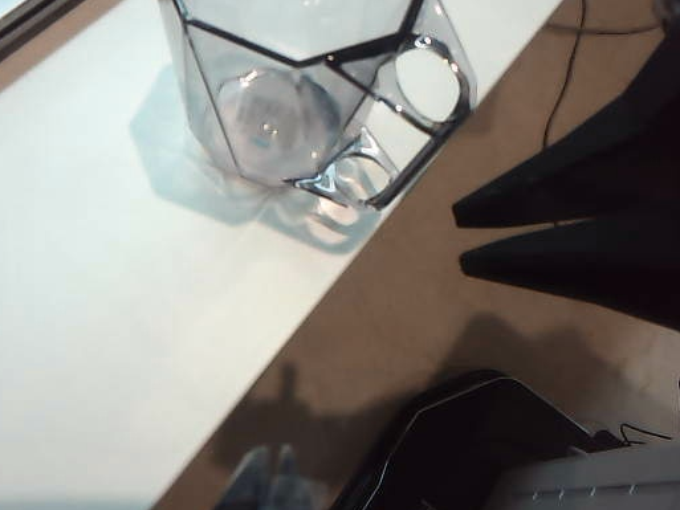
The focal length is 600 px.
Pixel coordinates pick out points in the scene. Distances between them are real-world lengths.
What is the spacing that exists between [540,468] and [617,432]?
354 mm

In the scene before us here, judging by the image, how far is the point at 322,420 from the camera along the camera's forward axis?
3.036 feet

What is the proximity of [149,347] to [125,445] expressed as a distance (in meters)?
0.03

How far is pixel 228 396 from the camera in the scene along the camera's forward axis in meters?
0.22

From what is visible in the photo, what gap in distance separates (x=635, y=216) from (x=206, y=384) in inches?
6.03

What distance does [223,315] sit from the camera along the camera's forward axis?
231mm

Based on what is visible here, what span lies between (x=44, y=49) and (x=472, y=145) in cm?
93.4

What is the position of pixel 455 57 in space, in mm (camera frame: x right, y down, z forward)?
(33, -57, 171)

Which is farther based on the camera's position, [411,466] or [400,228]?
[400,228]

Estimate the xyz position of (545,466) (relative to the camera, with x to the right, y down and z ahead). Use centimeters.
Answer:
(23.1, 23.8, 69.3)

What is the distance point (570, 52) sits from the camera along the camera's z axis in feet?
3.95

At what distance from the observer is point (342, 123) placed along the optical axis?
0.20 metres

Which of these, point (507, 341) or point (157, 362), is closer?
point (157, 362)

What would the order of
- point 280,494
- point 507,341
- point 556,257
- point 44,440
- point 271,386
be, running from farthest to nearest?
point 507,341 > point 271,386 > point 44,440 > point 556,257 > point 280,494

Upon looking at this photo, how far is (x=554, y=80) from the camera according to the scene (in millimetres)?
1175

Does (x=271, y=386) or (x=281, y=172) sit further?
(x=271, y=386)

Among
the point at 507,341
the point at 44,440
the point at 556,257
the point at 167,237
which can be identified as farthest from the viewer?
the point at 507,341

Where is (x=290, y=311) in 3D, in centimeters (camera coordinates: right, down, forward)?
(-1.9, 2.2, 23.6)

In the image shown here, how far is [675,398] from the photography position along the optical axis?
40.24 inches

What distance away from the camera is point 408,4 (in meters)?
0.17

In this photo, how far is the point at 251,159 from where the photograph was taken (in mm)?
228

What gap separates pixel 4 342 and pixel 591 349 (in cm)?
98.1

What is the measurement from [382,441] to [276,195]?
0.71 meters
